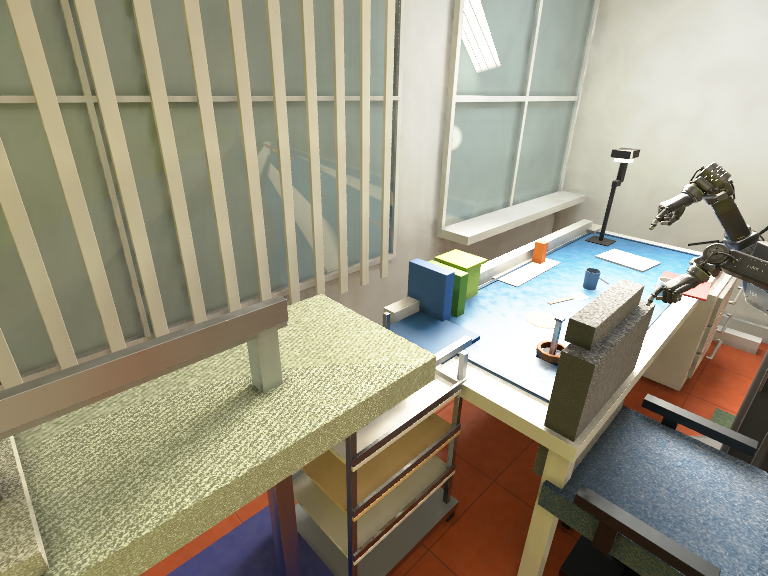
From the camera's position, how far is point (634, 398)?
8.856 ft

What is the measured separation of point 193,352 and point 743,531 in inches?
64.80

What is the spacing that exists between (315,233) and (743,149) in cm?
323.1

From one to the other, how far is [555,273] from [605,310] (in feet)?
4.085

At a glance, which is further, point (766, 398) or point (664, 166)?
point (664, 166)

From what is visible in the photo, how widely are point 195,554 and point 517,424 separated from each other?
4.618ft

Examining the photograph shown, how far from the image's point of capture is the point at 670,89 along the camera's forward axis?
3.332m

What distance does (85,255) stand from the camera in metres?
1.420

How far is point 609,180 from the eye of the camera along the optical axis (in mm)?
3829

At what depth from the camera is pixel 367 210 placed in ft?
7.418

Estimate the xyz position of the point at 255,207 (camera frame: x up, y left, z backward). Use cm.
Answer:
(33.9, 54.0, -179.9)

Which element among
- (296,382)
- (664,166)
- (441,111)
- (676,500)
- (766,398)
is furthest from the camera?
(664,166)

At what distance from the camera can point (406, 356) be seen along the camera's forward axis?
51.01 inches

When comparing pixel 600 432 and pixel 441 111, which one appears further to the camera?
pixel 441 111

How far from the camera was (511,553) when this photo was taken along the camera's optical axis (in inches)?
70.16

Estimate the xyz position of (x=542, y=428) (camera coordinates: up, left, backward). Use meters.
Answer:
(-0.454, -0.512, -1.382)

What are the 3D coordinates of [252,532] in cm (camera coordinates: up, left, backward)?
(-98.0, 52.7, -171.4)

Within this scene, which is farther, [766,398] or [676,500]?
[766,398]

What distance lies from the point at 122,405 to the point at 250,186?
0.989 meters

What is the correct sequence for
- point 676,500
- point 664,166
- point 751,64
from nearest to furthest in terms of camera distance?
point 676,500
point 751,64
point 664,166

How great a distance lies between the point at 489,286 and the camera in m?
2.343

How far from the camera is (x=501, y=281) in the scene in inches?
94.43

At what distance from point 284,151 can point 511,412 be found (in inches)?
53.65
